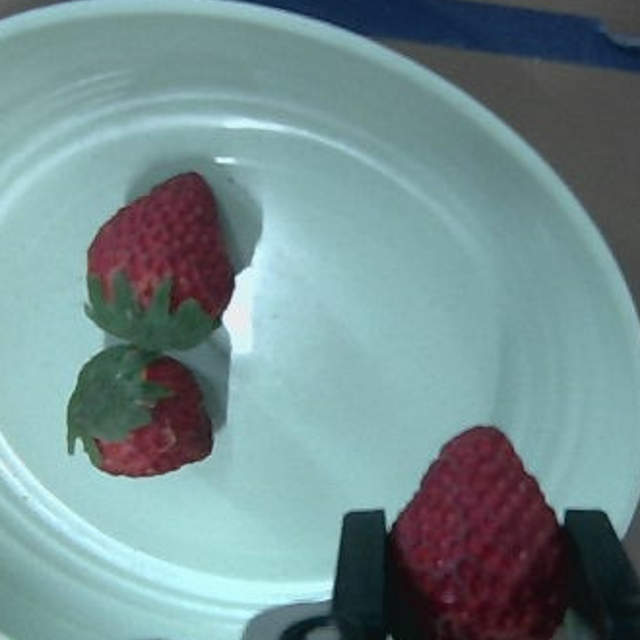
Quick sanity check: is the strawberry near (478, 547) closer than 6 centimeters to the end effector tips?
yes
